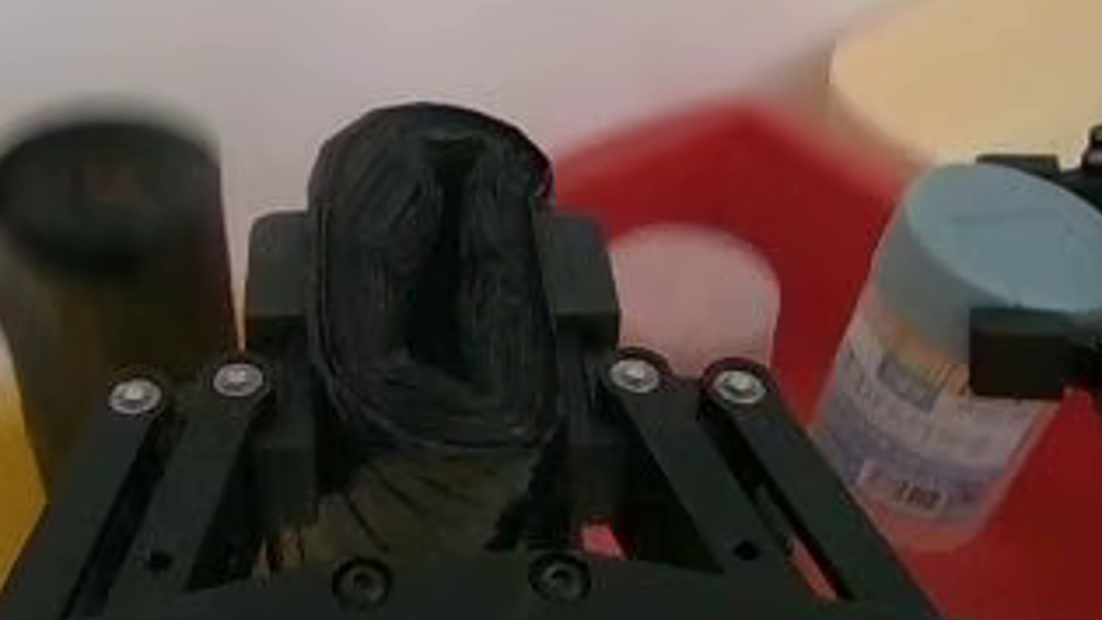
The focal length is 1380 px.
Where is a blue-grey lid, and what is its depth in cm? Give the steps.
Location: (984, 236)
Endpoints: (900, 207), (1089, 320)
Apparent size = √((1089 - 900)² + (320 - 207)²) = 220 px
Real size ≈ 4.1 cm
Depth = focal length × real size / apparent size = 1380 × 4.1 / 220 = 25.7 cm
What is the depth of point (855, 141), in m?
0.47
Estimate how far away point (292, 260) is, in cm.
16.5
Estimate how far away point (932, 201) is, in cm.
28.1
